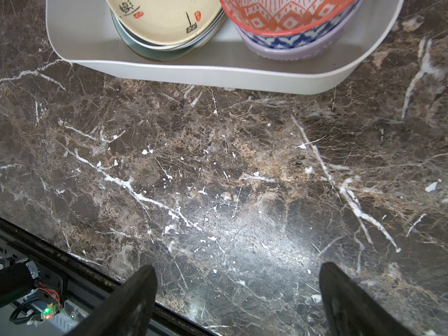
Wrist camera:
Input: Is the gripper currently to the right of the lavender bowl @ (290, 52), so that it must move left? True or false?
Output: false
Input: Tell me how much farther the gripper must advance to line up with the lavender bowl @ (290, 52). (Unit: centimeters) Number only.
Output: 11.2
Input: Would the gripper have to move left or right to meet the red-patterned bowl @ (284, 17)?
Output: right
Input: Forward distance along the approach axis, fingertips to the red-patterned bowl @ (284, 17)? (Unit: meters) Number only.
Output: 0.154
